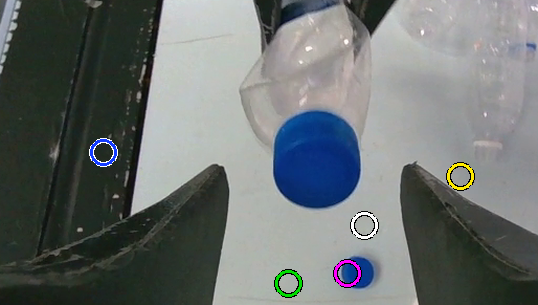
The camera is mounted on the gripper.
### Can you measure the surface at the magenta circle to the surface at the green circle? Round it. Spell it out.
six centimetres

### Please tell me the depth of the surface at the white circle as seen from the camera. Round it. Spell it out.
forty-six centimetres

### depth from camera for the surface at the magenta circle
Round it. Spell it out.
forty-four centimetres

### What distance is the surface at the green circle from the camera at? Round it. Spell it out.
forty-three centimetres

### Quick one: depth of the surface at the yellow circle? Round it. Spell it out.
forty-nine centimetres

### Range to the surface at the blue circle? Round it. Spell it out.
forty-two centimetres

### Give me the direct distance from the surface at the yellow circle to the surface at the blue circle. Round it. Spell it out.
thirty-seven centimetres

